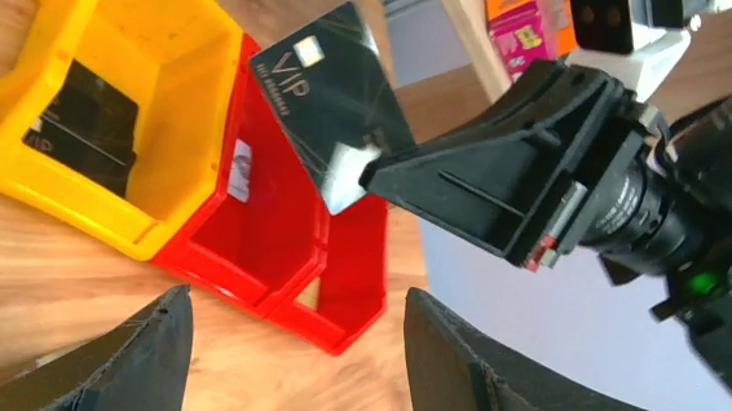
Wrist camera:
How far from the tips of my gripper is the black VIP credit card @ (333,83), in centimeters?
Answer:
12.9 cm
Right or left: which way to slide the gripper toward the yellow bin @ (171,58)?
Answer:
left
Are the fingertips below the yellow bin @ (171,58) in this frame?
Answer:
yes
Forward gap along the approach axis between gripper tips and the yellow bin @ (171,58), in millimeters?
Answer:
295 mm
